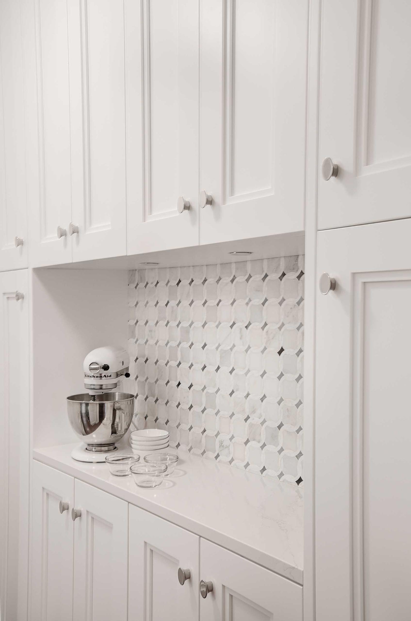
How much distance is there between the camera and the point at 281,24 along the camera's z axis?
101 centimetres

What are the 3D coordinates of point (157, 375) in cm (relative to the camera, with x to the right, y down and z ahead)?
(-18, 25, 200)

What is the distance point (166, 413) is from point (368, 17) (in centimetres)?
146

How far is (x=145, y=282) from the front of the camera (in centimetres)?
207

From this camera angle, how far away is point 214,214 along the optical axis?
3.91ft

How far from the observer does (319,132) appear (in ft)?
3.06

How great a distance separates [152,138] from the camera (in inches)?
54.7

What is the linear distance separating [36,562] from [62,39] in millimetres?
1823

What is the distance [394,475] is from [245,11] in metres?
0.96

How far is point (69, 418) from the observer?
1823mm

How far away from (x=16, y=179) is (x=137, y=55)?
0.83 metres

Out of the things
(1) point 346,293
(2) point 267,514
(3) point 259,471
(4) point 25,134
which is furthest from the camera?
(4) point 25,134

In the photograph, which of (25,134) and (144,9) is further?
(25,134)

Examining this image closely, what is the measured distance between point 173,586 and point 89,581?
0.45 meters

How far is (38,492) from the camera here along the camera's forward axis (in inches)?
74.2

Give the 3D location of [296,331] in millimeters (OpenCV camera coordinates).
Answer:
(260, 62, 1492)

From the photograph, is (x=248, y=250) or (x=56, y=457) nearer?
(x=248, y=250)

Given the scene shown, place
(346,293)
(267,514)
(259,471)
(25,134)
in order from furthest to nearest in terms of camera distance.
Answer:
(25,134) > (259,471) > (267,514) > (346,293)

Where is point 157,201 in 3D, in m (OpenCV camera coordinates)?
(-0.13, -0.29, 1.38)

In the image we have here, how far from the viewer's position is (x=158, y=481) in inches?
58.9

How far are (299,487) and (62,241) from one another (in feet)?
3.57

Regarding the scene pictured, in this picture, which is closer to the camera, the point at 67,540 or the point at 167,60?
the point at 167,60

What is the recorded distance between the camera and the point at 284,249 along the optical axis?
1.33m
